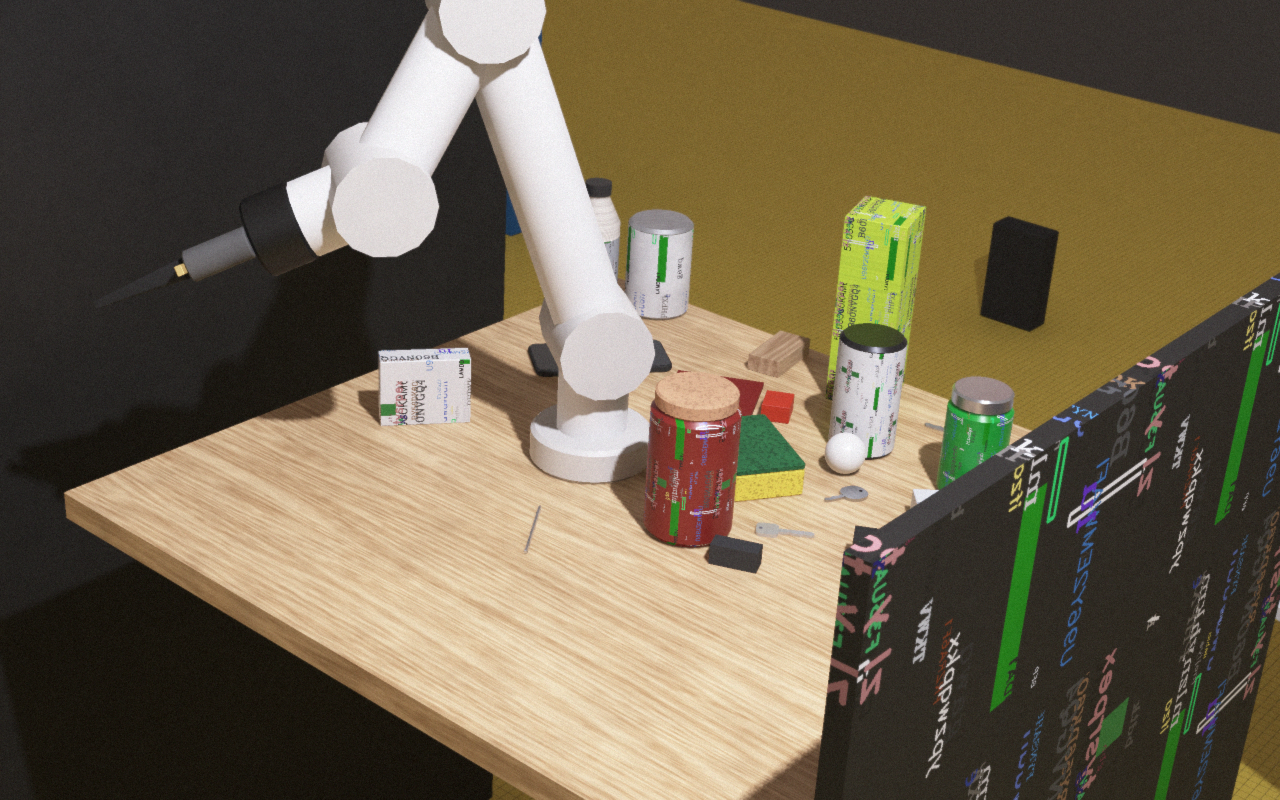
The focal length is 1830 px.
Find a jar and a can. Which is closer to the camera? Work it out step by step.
Jar: at (692, 458), depth ~ 159.3 cm
Can: at (869, 386), depth ~ 177.1 cm
Compare the depths: 159.3 < 177.1
Closer to the camera: jar
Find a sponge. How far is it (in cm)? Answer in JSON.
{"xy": [766, 462], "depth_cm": 172.1}
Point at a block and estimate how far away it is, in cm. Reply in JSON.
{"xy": [778, 406], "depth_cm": 186.7}
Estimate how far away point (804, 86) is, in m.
6.212
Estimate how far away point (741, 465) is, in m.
1.712
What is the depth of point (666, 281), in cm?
207.1
